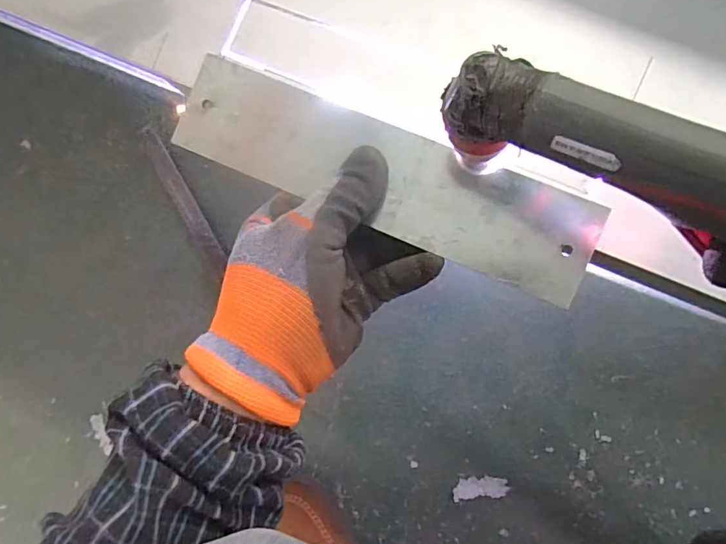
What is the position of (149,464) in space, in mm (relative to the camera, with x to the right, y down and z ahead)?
(-92, 83, 227)

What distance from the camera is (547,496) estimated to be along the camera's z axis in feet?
1.603

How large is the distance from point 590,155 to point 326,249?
0.400ft

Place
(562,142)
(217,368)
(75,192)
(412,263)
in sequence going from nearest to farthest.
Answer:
(562,142) → (217,368) → (412,263) → (75,192)

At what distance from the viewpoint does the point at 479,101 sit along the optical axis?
0.665 feet

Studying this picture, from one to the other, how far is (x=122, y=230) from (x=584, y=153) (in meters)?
0.522

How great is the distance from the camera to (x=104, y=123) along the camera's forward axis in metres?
0.577

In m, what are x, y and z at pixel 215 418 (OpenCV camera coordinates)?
(-0.068, 0.068, 0.241)

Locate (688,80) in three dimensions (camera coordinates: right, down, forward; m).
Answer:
(0.171, -0.101, 0.265)

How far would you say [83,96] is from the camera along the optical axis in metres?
0.577

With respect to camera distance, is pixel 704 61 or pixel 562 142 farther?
pixel 704 61

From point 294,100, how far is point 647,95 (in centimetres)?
19.1

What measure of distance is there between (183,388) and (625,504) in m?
0.439

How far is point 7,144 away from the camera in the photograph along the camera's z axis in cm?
60.6

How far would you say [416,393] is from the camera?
51.7 cm

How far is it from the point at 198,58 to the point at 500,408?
1.306 feet

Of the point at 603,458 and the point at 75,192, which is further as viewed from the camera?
the point at 75,192

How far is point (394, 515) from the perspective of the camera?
51.4cm

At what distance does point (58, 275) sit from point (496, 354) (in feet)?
1.592

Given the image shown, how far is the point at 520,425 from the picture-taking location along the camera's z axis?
0.499m

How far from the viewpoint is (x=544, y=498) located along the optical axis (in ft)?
1.607

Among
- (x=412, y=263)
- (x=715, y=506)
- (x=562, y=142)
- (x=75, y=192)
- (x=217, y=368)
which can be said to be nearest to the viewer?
(x=562, y=142)

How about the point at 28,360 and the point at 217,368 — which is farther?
the point at 28,360
